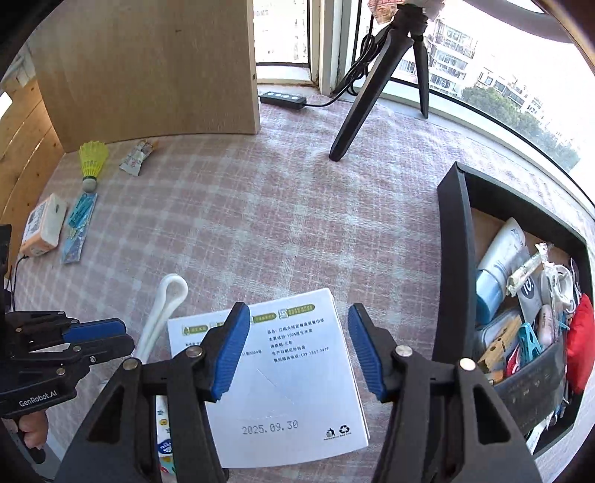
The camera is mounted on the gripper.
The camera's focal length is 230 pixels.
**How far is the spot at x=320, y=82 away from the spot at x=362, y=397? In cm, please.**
37.7 centimeters

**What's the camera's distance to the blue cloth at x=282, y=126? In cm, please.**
can't see any blue cloth

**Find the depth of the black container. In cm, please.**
16.2 centimeters

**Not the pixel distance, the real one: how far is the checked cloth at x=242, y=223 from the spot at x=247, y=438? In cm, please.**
18.6 centimeters

